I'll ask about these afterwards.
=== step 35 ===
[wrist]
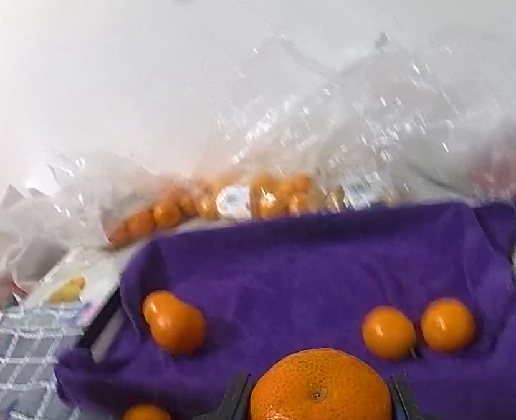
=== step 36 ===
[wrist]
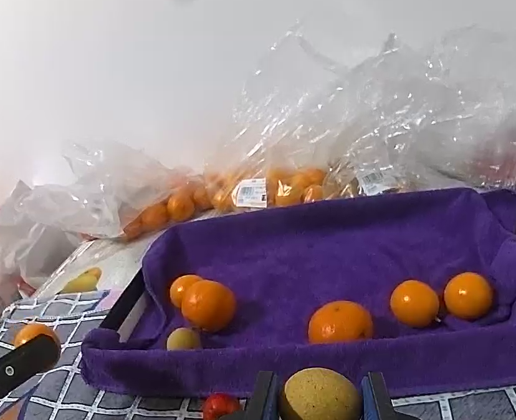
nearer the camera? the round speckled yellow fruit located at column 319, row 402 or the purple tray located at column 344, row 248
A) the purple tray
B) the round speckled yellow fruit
B)

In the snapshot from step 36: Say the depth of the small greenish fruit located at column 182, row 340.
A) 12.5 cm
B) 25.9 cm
B)

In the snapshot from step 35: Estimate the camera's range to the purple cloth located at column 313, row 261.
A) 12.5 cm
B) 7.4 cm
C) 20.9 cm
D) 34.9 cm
D)

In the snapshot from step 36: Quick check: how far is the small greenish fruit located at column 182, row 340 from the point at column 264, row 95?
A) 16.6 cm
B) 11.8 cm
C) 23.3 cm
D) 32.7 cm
D)

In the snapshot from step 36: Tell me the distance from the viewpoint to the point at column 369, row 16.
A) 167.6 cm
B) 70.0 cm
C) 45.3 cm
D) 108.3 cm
C)

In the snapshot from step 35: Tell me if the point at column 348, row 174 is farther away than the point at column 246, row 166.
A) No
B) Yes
A)

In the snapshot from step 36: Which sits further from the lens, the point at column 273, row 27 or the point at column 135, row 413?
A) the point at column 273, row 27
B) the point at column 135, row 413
A)

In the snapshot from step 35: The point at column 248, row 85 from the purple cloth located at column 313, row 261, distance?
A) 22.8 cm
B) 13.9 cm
A)

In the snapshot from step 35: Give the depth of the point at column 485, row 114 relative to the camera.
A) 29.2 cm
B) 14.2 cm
A)

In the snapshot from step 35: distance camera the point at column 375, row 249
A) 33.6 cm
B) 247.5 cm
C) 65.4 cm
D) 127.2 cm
A)

